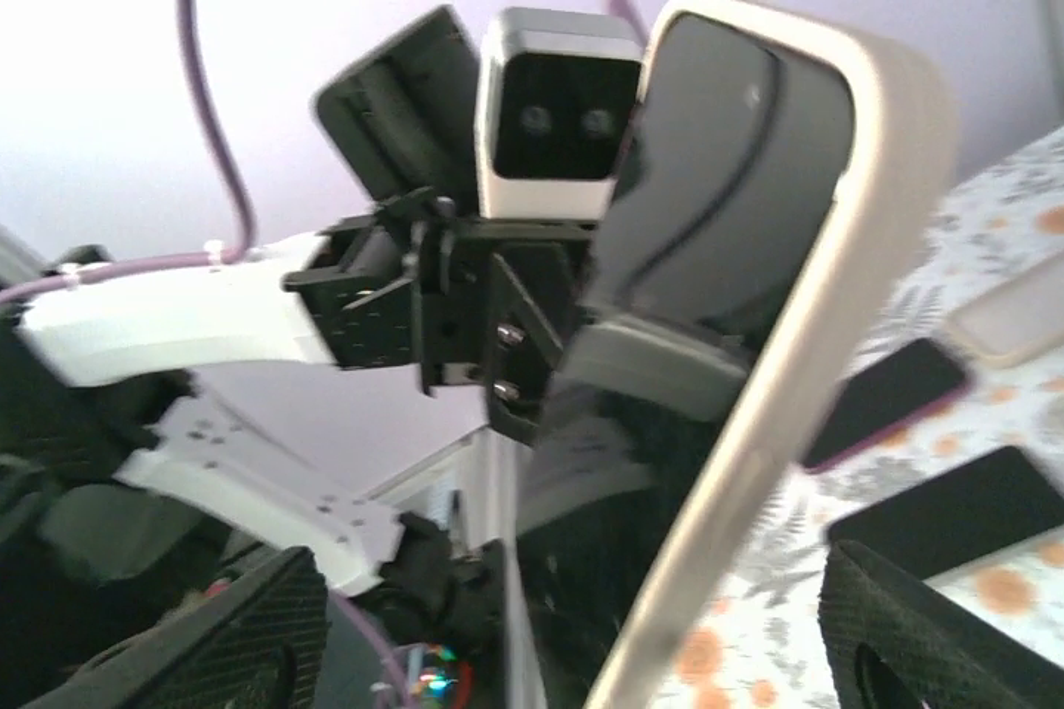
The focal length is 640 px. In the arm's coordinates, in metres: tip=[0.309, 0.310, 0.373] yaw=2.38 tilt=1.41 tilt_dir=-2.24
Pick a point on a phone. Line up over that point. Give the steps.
Phone: pixel (992, 505)
Spot straight below the gripper: (629, 637)
Gap right in the image ≈ 0.109 m
Gap up in the image ≈ 0.228 m
Image right, in the arm's axes = (cos(yaw), sin(yaw)) = (cos(2.38), sin(2.38)) = (-0.724, 0.690)
Image up, in the arm's axes = (-sin(yaw), cos(yaw)) = (-0.690, -0.724)
Move = gap right × image right + gap up × image up = 0.109 × (-0.724, 0.690) + 0.228 × (-0.690, -0.724) = (-0.236, -0.090) m
Target = tip + move = (0.309, 0.310) + (-0.236, -0.090) = (0.073, 0.220) m
Distance to move = √((-0.236)² + (-0.090)²) = 0.253 m
Lined up to begin with (within 0.02 m)? 0.253 ≥ 0.02, so no
